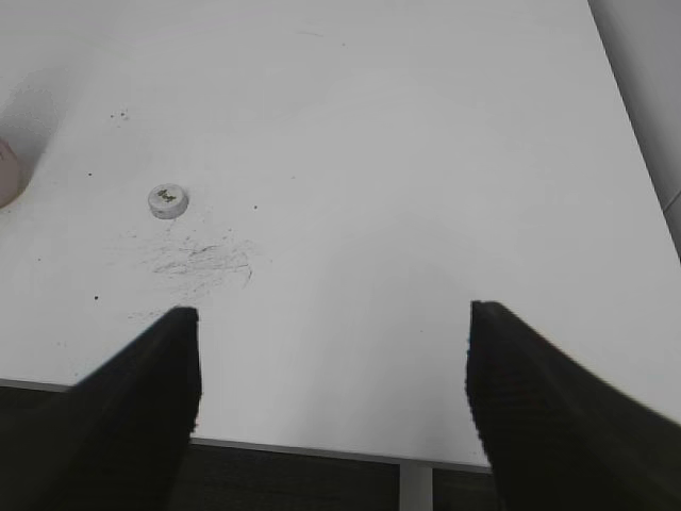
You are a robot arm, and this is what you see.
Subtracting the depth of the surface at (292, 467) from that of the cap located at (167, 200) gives -71.9 centimeters.
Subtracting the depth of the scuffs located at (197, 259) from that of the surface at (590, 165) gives 6.9 centimeters.
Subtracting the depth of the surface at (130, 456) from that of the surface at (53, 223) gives 33.7 centimeters.
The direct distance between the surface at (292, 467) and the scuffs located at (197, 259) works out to 88.4 centimeters.
